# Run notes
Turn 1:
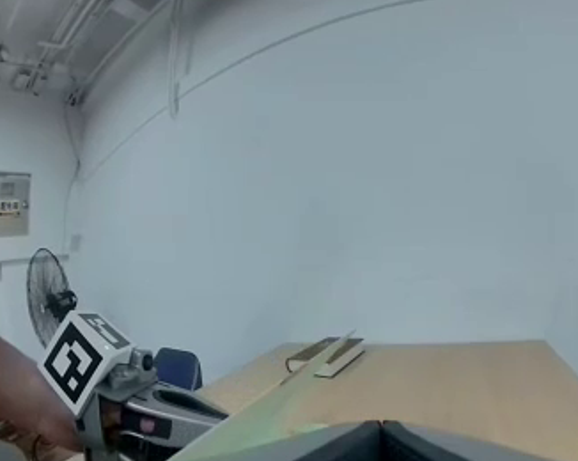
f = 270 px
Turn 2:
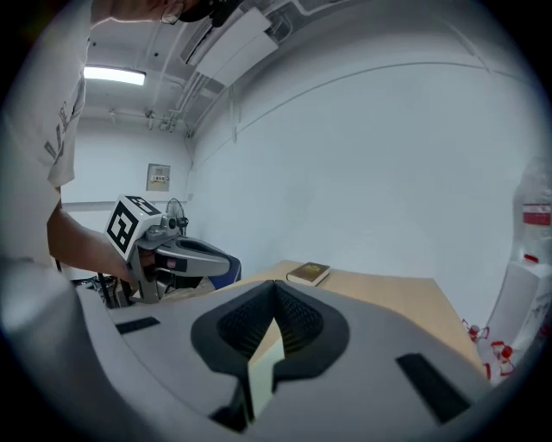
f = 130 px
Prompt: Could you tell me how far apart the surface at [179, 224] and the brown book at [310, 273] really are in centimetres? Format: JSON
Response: {"estimate_cm": 204}

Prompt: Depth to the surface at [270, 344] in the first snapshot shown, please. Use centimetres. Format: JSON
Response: {"estimate_cm": 115}

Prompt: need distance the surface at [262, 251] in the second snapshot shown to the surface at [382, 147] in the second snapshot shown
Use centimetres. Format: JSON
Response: {"estimate_cm": 121}

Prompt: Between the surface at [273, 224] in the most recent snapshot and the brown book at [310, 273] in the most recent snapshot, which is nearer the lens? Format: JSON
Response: {"estimate": "brown book at [310, 273] in the most recent snapshot"}

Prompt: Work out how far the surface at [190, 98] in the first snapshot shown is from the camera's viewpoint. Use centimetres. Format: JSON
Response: {"estimate_cm": 161}

